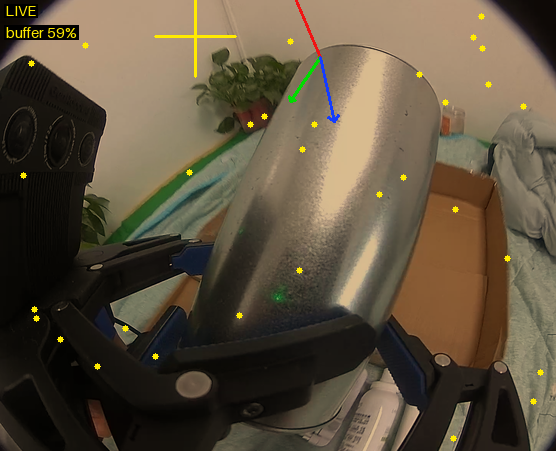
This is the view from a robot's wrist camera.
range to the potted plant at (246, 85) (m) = 0.741
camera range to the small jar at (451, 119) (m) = 0.565
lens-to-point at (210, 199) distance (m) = 0.547
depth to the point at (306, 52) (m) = 0.763
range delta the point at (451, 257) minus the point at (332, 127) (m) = 0.199
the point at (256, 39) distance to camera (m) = 0.806
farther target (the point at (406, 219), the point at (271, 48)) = point at (271, 48)
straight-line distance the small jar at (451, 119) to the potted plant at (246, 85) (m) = 0.725
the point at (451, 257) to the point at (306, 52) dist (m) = 0.903
